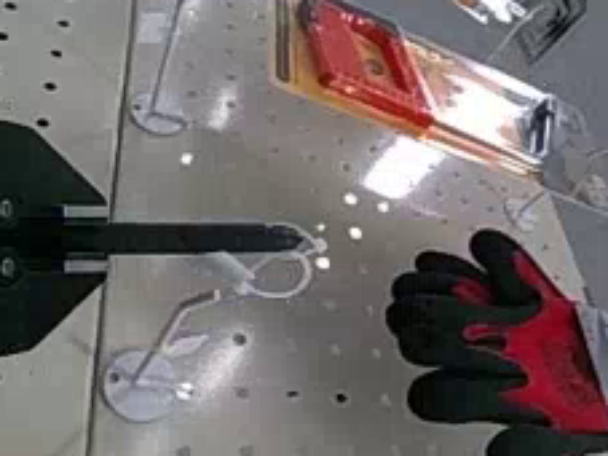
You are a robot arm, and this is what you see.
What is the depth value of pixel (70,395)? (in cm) I'd say 25.3 cm.
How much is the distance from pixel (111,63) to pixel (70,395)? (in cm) 21.5 cm or so.
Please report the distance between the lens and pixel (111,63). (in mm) I'd estimate 375 mm.
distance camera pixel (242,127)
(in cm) Depth: 40.2 cm.
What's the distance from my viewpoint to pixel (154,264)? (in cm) 31.0 cm from the camera.
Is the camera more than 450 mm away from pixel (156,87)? no
